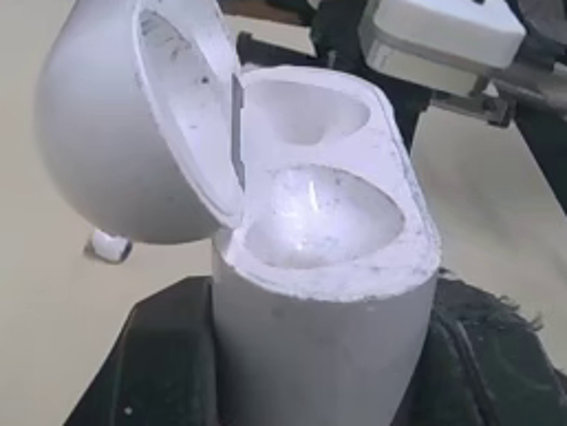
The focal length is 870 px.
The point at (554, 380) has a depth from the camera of 7.2 centimetres.
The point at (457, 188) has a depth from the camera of 46.4 centimetres.
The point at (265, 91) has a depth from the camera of 9.9 centimetres.
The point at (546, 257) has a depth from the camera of 41.5 centimetres.
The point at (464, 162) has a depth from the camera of 49.6 centimetres.
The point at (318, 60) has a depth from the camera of 36.3 centimetres.
